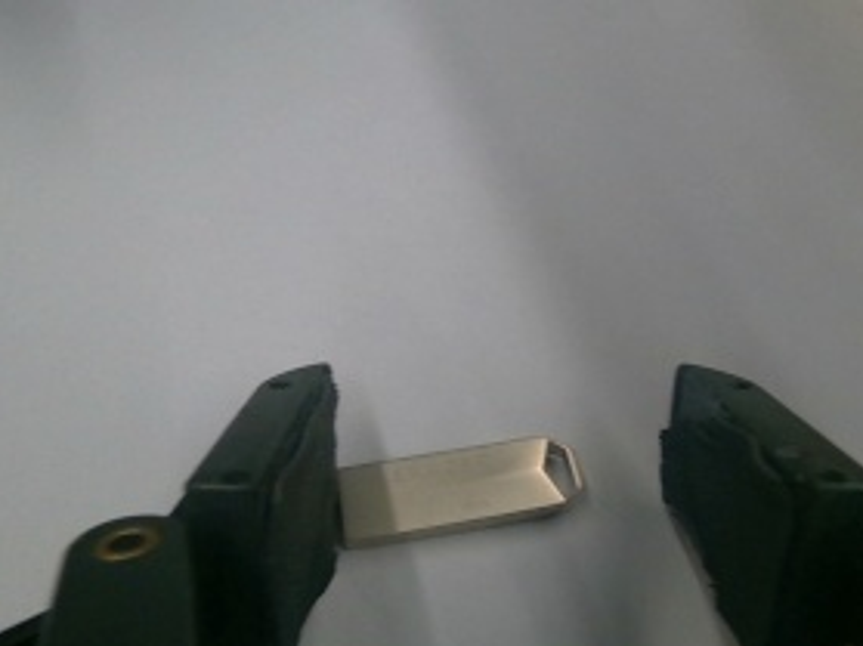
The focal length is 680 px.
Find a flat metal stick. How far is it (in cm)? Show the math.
Position in the image: (459, 493)
Endpoints: (453, 448), (466, 531)
Span in pixels = sqrt((466 - 453)**2 + (531 - 448)**2) = 84 px
Physical span ~ 1.4 cm
Distance = focal length * physical span / span in pixels = 680 * 1.4 / 84 = 11.3 cm
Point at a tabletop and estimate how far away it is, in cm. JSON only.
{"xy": [258, 187], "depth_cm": 14.2}
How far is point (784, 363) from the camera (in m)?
0.125
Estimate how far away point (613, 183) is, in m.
0.146
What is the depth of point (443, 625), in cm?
9.9
